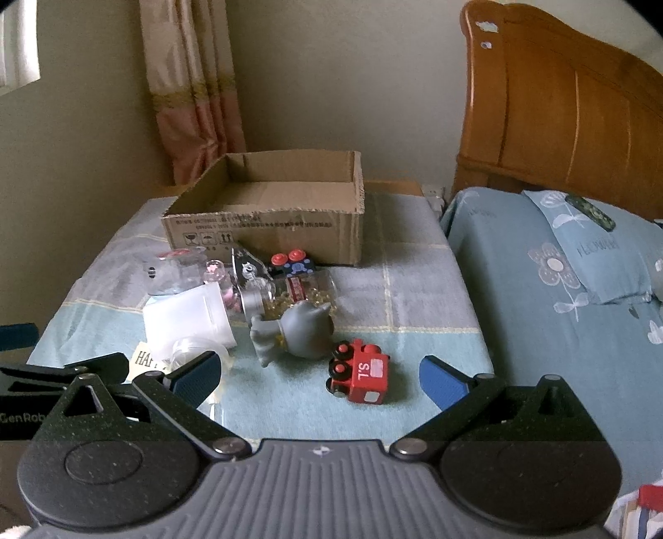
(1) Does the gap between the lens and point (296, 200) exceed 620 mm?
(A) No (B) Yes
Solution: A
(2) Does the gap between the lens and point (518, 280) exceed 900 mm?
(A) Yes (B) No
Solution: B
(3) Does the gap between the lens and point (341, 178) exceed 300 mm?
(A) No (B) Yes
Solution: B
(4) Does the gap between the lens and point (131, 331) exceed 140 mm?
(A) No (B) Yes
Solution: B
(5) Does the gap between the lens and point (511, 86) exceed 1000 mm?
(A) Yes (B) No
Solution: B
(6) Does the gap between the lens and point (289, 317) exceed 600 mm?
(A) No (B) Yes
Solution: A
